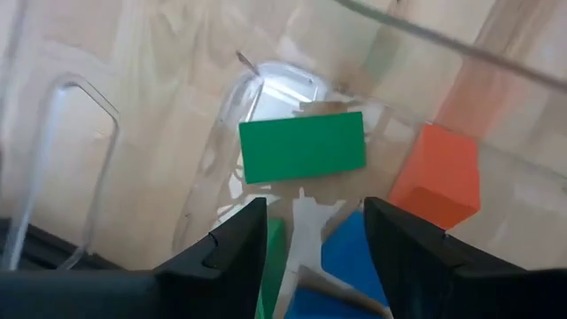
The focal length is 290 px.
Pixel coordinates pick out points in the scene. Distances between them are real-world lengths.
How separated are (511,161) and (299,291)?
0.470 feet

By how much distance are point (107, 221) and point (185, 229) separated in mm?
54

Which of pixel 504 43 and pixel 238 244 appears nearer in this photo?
pixel 238 244

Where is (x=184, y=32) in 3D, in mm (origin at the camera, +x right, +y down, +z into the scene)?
(-58, -75, 164)

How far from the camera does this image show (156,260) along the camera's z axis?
188 mm

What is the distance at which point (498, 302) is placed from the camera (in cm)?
4.5

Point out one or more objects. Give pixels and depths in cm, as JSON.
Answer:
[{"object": "blue block", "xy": [355, 257], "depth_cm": 15.9}, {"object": "green block", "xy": [302, 145], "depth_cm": 14.4}, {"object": "orange-red block", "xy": [436, 175], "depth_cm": 13.2}]

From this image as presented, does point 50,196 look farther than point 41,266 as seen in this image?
Yes

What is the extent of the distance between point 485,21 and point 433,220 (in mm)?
107

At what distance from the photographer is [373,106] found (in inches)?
6.28

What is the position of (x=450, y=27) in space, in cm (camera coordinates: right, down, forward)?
(8.7, -7.1, 15.0)

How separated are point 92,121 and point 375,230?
178 mm

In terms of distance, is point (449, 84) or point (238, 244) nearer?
point (238, 244)

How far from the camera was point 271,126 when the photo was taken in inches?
5.49

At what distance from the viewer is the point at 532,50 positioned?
148 mm

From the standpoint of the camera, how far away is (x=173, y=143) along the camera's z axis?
174mm

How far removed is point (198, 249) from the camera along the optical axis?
0.219 feet

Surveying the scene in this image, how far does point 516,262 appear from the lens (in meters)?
0.165
